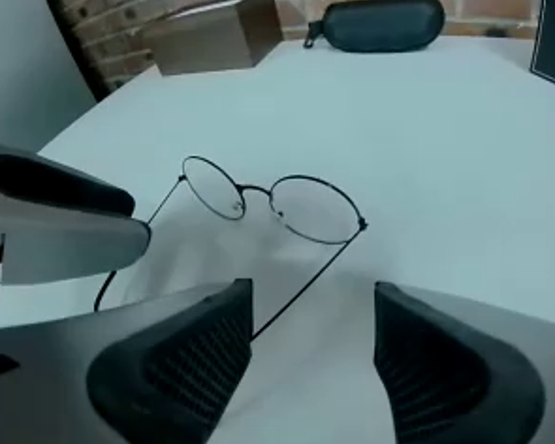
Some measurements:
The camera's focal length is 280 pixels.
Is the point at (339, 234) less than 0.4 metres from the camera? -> Yes
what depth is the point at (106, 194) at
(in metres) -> Around 0.174 metres
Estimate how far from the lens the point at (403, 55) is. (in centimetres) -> Around 29.7 centimetres
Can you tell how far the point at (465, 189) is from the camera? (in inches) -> Around 6.7 inches
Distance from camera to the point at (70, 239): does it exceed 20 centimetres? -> No
